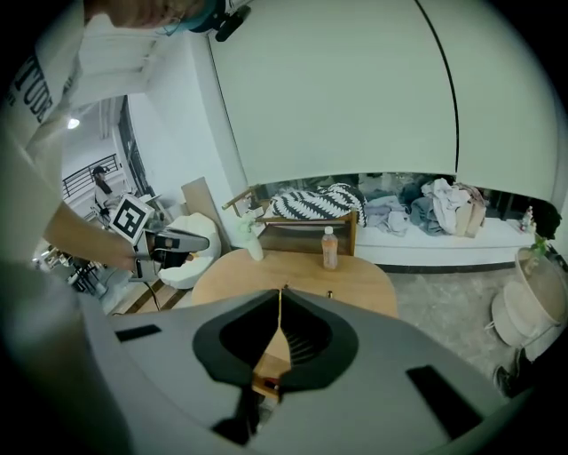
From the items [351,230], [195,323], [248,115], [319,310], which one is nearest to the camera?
[195,323]

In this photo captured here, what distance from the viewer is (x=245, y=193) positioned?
0.886 metres

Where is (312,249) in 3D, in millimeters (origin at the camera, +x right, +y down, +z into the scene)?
(179, 145, 772)

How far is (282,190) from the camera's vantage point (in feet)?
2.829

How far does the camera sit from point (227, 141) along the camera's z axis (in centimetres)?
105.6

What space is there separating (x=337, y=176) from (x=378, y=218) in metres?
0.515

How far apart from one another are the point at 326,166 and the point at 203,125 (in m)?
1.083

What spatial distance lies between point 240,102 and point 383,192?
148.5 cm

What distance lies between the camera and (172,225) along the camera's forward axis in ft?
4.717

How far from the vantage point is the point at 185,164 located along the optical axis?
49.75 inches

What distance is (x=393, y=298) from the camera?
385mm

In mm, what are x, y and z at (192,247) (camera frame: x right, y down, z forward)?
(-183, 46, 240)

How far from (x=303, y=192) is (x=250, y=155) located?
66.6 centimetres

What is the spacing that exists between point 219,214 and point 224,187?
39.0 centimetres

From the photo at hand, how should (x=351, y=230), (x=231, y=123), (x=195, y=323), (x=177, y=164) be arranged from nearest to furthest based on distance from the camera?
1. (x=195, y=323)
2. (x=351, y=230)
3. (x=231, y=123)
4. (x=177, y=164)

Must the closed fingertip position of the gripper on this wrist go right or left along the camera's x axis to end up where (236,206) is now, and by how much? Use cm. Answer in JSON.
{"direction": "left", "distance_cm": 28.9}

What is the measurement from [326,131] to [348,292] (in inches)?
37.54

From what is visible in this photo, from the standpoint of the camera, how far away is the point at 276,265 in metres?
0.717

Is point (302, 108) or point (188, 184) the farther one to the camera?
point (188, 184)

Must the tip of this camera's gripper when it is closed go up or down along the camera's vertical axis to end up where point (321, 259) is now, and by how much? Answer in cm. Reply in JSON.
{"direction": "down", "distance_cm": 12.6}

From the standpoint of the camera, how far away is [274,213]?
71.4 centimetres

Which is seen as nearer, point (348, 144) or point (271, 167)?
point (348, 144)

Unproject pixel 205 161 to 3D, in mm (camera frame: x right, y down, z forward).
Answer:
(-731, -603, 1105)

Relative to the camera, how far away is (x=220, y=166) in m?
1.064

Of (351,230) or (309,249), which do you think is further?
(309,249)

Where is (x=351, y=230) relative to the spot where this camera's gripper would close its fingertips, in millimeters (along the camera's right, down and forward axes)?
(334, -25, 484)

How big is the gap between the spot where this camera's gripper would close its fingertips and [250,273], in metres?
0.655
